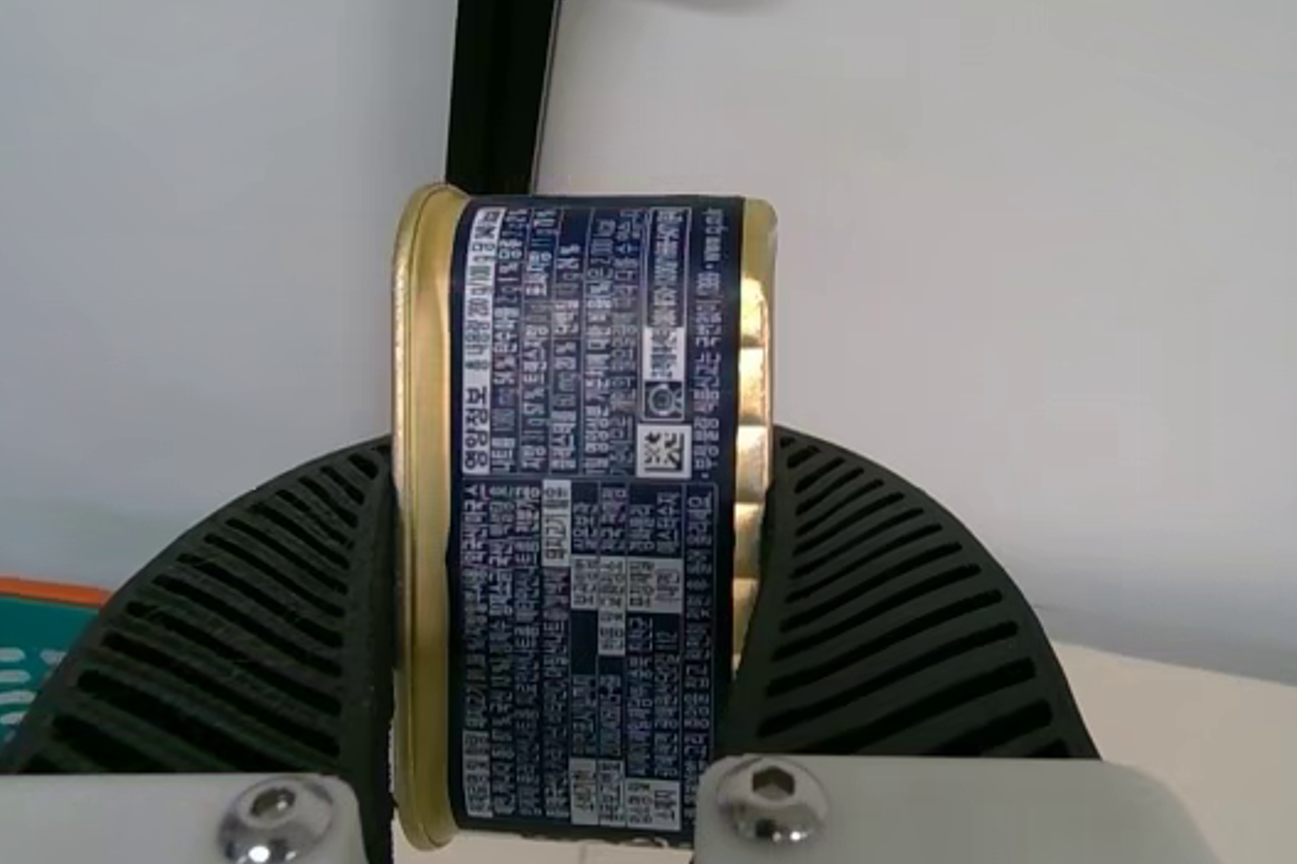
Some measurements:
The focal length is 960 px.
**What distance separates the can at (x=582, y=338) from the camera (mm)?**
Depth: 115 millimeters.

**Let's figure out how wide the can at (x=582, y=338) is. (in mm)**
Looks like 44 millimeters.

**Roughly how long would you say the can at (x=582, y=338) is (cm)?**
I make the can at (x=582, y=338) about 7.9 centimeters.

